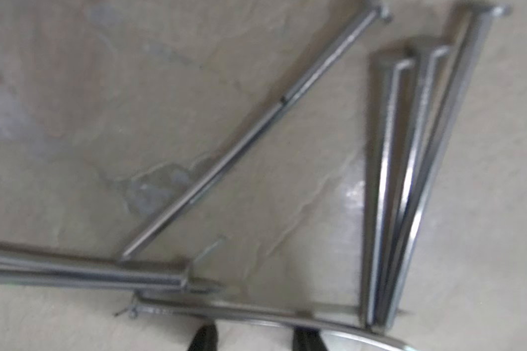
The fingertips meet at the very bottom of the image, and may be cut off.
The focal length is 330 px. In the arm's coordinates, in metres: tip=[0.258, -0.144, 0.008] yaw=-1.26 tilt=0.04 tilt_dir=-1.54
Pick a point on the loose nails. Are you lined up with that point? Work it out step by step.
Loose nails: pixel (252, 132)
Where the gripper would land: (264, 344)
Gap right in the image ≈ -0.003 m
Gap up in the image ≈ 0.063 m
Image right, in the arm's axes = (cos(yaw), sin(yaw)) = (cos(-1.26), sin(-1.26)) = (0.306, -0.952)
Image up, in the arm's axes = (-sin(yaw), cos(yaw)) = (0.952, 0.306)
Move = gap right * image right + gap up * image up = -0.003 * (0.306, -0.952) + 0.063 * (0.952, 0.306) = (0.059, 0.022) m
Target = tip + move = (0.258, -0.144) + (0.059, 0.022) = (0.317, -0.122) m
Length of the move = sqrt(0.059^2 + 0.022^2) = 0.063 m
Lined up (within 0.02 m)? 0.063 >= 0.02, so no
